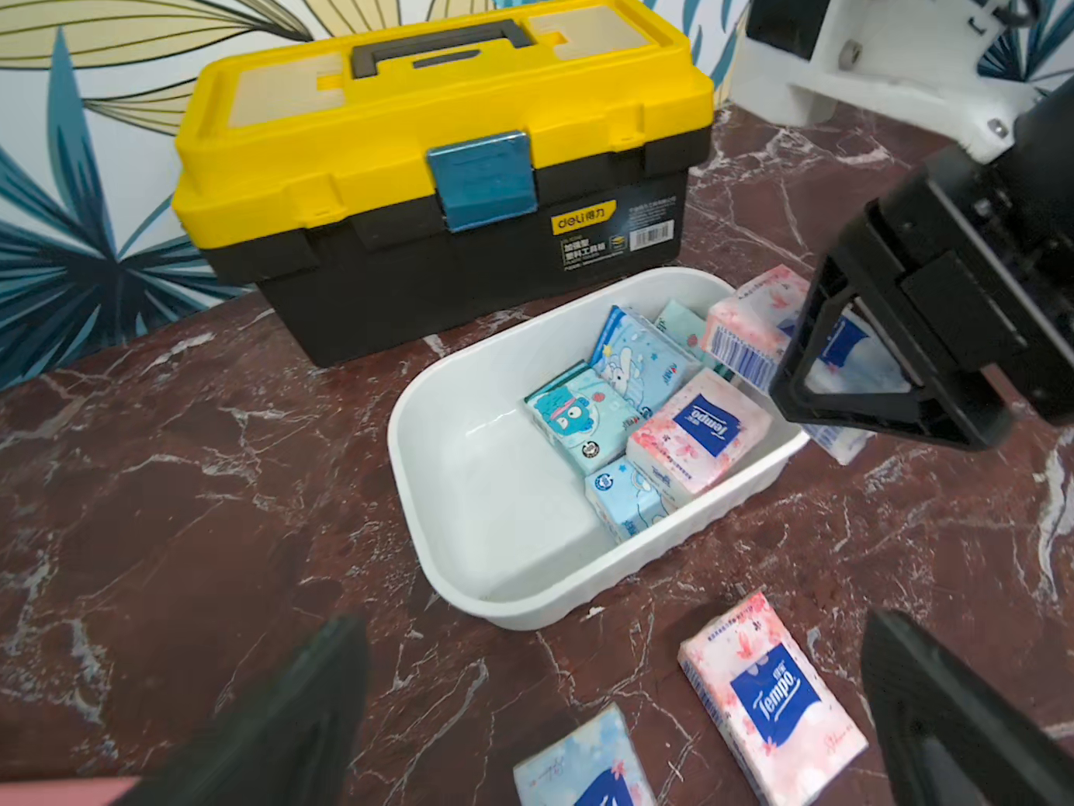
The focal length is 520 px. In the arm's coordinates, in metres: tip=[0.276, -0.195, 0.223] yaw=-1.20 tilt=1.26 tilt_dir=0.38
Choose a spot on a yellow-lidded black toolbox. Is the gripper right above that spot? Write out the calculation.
Yellow-lidded black toolbox: at (431, 173)
Going straight down, the gripper lands at: (617, 787)
Gap right in the picture ≈ -0.120 m
Gap up in the picture ≈ 0.277 m
Picture right, in the arm's axes = (cos(yaw), sin(yaw)) = (cos(-1.20), sin(-1.20)) = (0.362, -0.932)
Picture up, in the arm's axes = (-sin(yaw), cos(yaw)) = (0.932, 0.362)
Move = gap right · picture right + gap up · picture up = -0.120 · (0.362, -0.932) + 0.277 · (0.932, 0.362) = (0.215, 0.212) m
New position = tip + move = (0.276, -0.195) + (0.215, 0.212) = (0.491, 0.017) m
Distance to move = √(0.215² + 0.212²) = 0.302 m
Lined up (within 0.02 m)? 0.302 ≥ 0.02, so no
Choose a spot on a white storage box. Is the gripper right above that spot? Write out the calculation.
White storage box: at (518, 555)
Going straight down, the gripper lands at: (617, 787)
Gap right in the picture ≈ -0.060 m
Gap up in the picture ≈ 0.107 m
Picture right, in the arm's axes = (cos(yaw), sin(yaw)) = (cos(-1.20), sin(-1.20)) = (0.362, -0.932)
Picture up, in the arm's axes = (-sin(yaw), cos(yaw)) = (0.932, 0.362)
Move = gap right · picture right + gap up · picture up = -0.060 · (0.362, -0.932) + 0.107 · (0.932, 0.362) = (0.078, 0.095) m
New position = tip + move = (0.276, -0.195) + (0.078, 0.095) = (0.354, -0.100) m
Distance to move = √(0.078² + 0.095²) = 0.123 m
Lined up (within 0.02 m)? 0.123 ≥ 0.02, so no
